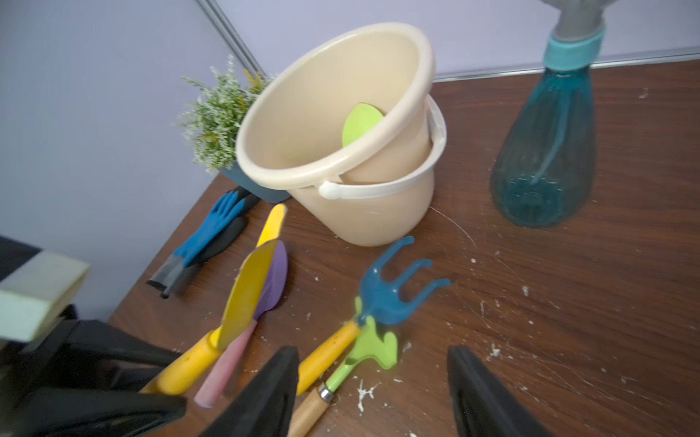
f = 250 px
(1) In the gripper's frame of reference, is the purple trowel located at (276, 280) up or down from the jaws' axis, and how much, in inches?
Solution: 6.5 inches down
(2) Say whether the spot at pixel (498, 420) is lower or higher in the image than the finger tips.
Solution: Lower
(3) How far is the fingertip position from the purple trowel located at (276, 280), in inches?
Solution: Roughly 12.7 inches
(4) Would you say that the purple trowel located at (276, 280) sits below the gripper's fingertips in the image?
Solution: No
